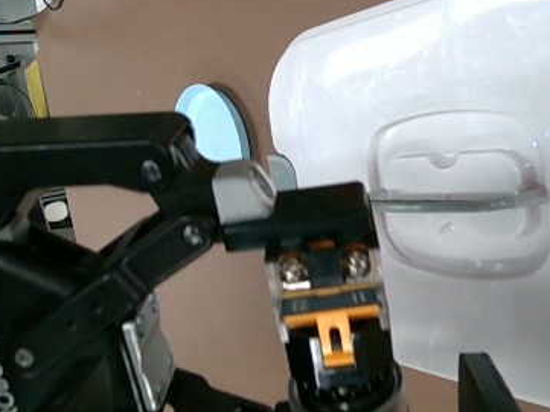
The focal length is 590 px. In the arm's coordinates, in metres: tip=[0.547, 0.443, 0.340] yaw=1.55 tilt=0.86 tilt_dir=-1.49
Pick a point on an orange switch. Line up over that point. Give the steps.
Orange switch: at (335, 319)
Where the gripper would land: (289, 363)
Error right in the image ≈ 0.016 m
Error up in the image ≈ 0.018 m
Image right, in the arm's axes = (cos(yaw), sin(yaw)) = (cos(1.55), sin(1.55)) = (0.021, 1.000)
Image up, in the arm's axes = (-sin(yaw), cos(yaw)) = (-1.000, 0.021)
Move = error right · image right + error up · image up = 0.016 · (0.021, 1.000) + 0.018 · (-1.000, 0.021) = (-0.018, 0.016) m
Goal = tip + move = (0.547, 0.443) + (-0.018, 0.016) = (0.529, 0.459) m
Distance to move = √((-0.018)² + 0.016²) = 0.024 m
Lined up to begin with (within 0.02 m)? 0.024 ≥ 0.02, so no
